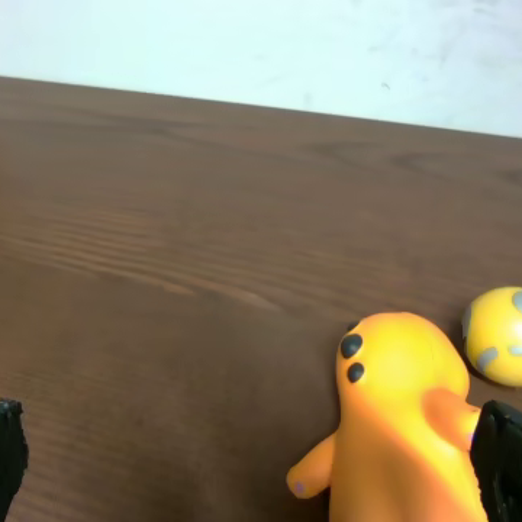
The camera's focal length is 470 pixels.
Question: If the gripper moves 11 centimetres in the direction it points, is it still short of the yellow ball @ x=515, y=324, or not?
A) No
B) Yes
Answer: B

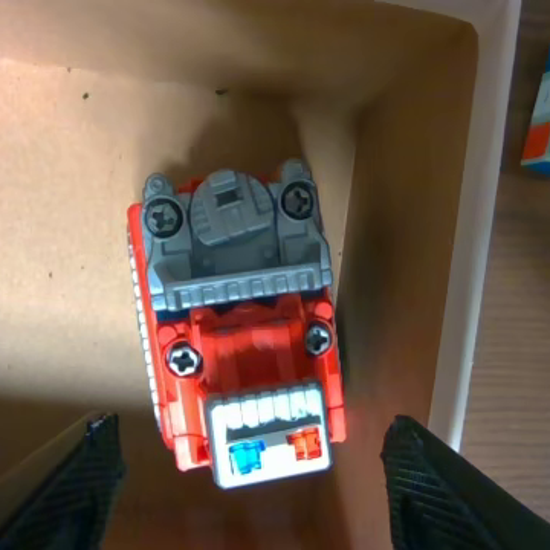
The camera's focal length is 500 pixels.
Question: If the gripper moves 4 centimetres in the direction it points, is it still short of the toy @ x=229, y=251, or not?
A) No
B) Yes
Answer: B

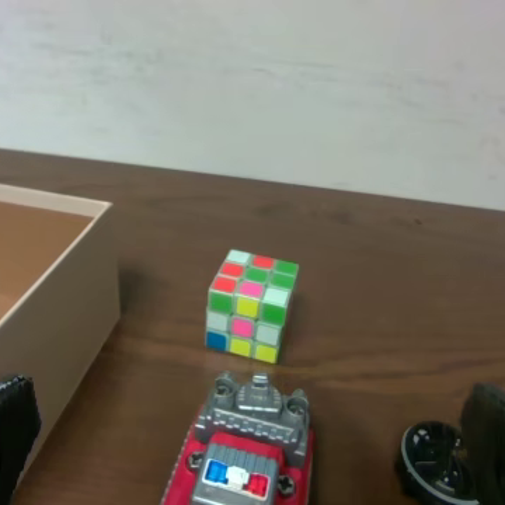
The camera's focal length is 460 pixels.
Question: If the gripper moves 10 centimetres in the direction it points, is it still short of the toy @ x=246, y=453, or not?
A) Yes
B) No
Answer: B

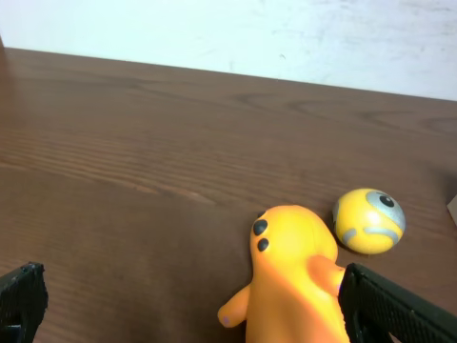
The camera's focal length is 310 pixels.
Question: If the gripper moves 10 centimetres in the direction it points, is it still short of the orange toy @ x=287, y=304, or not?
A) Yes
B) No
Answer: B

